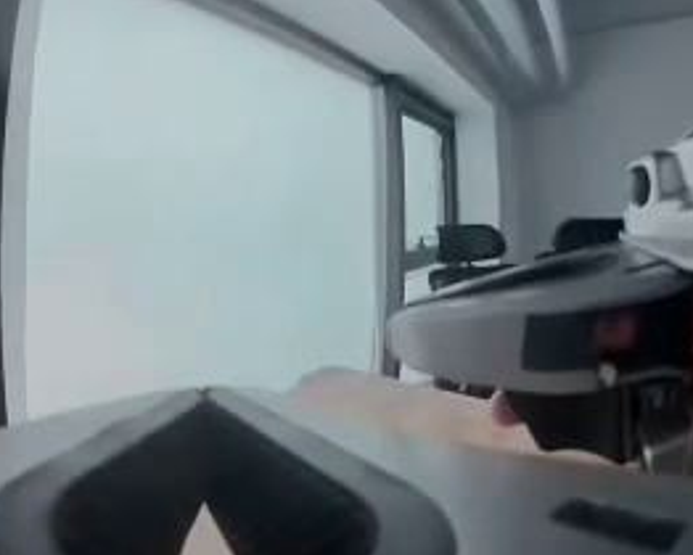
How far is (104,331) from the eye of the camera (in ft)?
2.62

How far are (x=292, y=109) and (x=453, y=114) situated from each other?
1537 millimetres

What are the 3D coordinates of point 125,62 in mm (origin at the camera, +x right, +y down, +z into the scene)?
(-496, -509, 739)

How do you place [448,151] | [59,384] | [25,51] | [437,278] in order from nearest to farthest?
1. [25,51]
2. [59,384]
3. [437,278]
4. [448,151]

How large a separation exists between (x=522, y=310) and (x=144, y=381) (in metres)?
0.98

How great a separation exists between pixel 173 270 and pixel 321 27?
0.98 metres

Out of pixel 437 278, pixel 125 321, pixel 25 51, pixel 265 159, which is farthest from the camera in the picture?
pixel 437 278

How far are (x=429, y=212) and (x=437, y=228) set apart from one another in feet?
2.03

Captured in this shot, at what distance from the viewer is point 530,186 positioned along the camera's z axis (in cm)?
305.7

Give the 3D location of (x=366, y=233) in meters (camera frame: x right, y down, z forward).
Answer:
(0.088, -0.185, 1.766)

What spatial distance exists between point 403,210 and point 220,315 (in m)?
1.08

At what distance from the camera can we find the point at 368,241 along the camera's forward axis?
70.54 inches

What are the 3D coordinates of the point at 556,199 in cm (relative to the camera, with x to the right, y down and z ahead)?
(159.4, -52.1, 301.5)

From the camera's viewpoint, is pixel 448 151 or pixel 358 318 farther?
pixel 448 151

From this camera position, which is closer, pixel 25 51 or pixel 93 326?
pixel 25 51

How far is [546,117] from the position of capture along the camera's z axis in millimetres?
2919

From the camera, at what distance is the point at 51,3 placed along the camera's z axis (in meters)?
0.56

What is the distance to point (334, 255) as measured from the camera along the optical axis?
5.127ft

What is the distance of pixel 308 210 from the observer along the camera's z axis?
1397 millimetres

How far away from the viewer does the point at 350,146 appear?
5.296 ft

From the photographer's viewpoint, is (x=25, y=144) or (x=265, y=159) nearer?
(x=25, y=144)

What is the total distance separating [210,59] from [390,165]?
1035mm

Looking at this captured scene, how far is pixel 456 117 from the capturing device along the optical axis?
8.140ft
